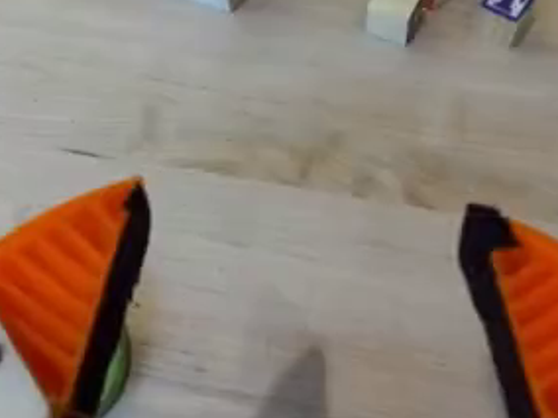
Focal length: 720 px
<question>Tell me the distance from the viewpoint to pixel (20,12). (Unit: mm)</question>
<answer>534 mm</answer>
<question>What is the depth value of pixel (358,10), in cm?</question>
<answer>51.1 cm</answer>
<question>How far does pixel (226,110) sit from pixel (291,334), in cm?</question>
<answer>15.9 cm</answer>
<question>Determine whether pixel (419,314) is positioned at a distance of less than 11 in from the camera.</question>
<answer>no</answer>
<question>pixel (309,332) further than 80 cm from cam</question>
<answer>no</answer>
